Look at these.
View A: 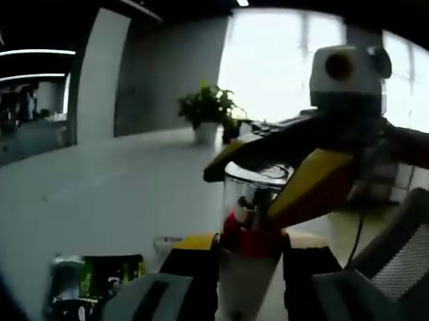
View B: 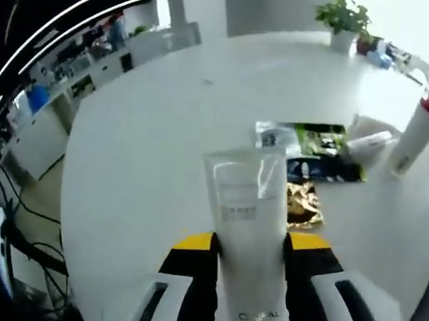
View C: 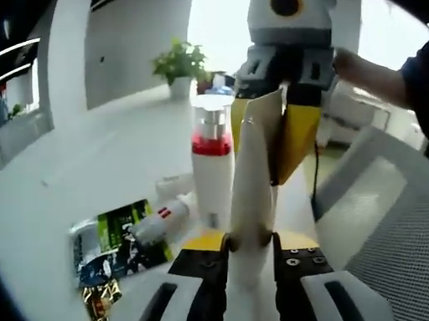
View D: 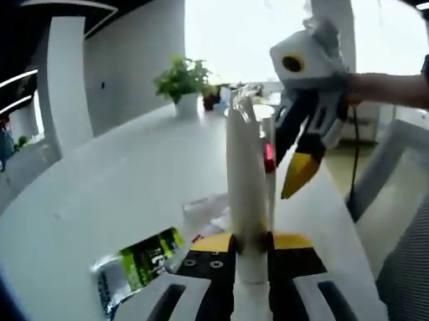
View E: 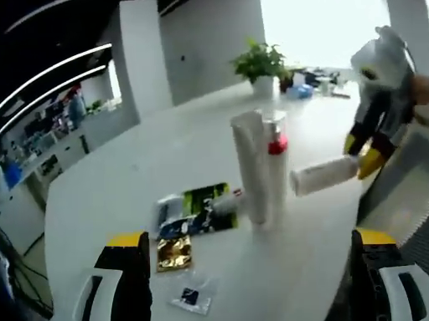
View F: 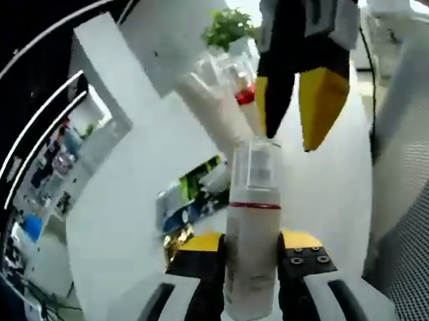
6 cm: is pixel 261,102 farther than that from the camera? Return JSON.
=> {"value": true}
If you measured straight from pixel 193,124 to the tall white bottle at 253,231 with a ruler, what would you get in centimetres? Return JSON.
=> {"value_cm": 47}
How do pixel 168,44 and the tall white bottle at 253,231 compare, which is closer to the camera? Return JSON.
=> {"value": "tall white bottle at 253,231"}
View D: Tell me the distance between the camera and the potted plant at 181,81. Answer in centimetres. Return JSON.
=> {"value_cm": 90}
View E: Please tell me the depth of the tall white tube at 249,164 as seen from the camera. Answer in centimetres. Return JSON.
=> {"value_cm": 18}
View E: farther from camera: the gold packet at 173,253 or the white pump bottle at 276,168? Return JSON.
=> {"value": "gold packet"}
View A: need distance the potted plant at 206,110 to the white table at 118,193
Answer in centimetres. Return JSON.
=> {"value_cm": 69}
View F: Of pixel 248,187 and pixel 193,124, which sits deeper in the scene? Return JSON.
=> {"value": "pixel 193,124"}
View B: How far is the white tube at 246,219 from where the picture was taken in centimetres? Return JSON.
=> {"value_cm": 10}
